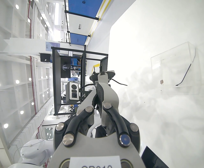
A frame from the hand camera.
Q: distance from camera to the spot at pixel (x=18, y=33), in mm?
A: 2778
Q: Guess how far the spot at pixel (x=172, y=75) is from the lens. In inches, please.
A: 8.1
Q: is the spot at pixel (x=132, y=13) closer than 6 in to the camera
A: No
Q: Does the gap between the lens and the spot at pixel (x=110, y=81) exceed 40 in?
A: No
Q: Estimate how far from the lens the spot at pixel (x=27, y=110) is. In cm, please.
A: 349.8
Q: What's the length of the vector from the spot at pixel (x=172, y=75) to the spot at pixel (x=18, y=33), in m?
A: 4.751
